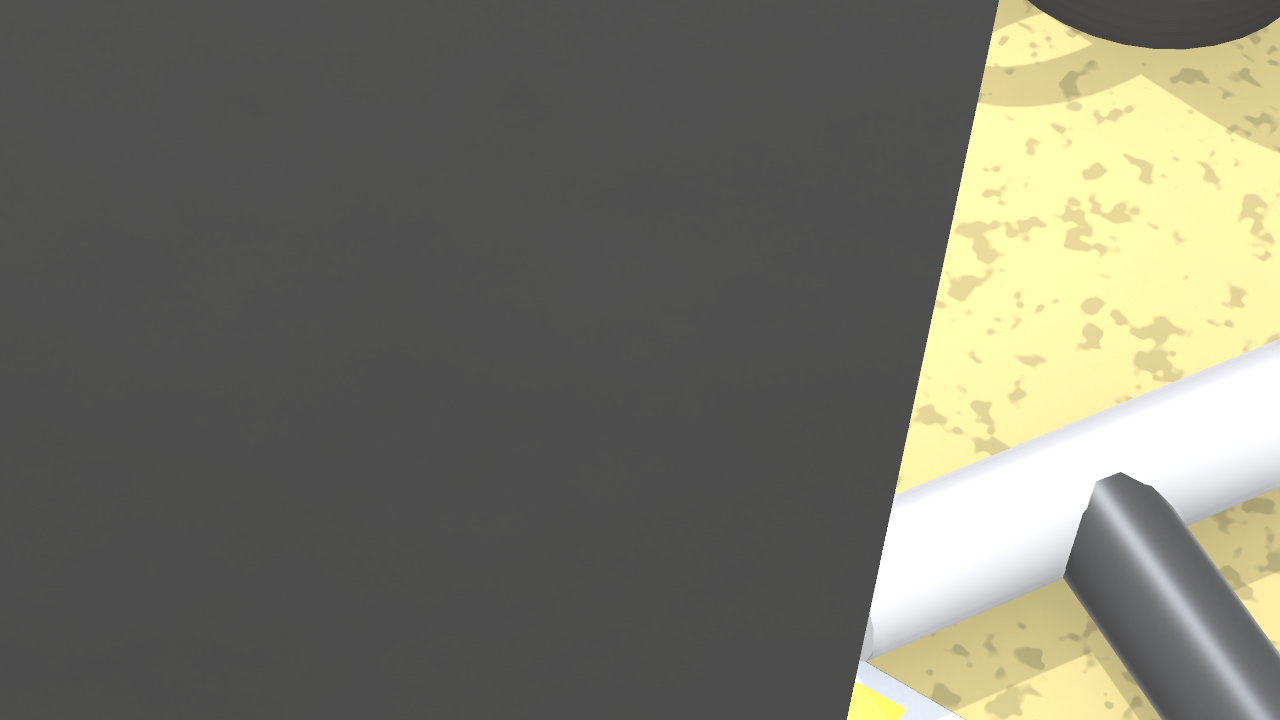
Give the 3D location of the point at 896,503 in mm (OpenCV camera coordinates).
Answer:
(48, 27, 692)

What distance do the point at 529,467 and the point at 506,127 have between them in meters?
0.070

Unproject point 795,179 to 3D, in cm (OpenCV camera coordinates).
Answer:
(1.9, -2.2, 44.6)

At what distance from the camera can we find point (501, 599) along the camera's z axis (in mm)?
518

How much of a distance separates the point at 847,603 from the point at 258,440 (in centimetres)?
9.1

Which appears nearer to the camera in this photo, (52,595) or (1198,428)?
(52,595)

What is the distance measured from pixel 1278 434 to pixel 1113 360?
0.158 feet

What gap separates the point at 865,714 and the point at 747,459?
0.209 m

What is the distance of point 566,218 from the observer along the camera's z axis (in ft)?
1.479

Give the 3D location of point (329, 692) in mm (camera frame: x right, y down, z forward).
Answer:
(-45, 49, 537)

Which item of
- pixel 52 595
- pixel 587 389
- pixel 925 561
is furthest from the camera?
pixel 925 561

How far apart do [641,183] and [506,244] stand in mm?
20

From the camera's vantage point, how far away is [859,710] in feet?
2.272

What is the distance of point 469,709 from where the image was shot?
1.776 feet

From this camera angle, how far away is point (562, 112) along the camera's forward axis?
435mm

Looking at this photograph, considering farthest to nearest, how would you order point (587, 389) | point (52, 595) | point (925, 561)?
point (925, 561), point (52, 595), point (587, 389)

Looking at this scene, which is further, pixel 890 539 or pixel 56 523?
pixel 890 539

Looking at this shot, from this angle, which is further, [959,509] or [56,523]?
[959,509]

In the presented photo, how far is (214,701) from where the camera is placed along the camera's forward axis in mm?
538

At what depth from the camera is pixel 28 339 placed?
0.468 m

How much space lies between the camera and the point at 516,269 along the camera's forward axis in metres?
0.459

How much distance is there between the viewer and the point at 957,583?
2.252ft

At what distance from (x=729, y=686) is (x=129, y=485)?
0.098 meters
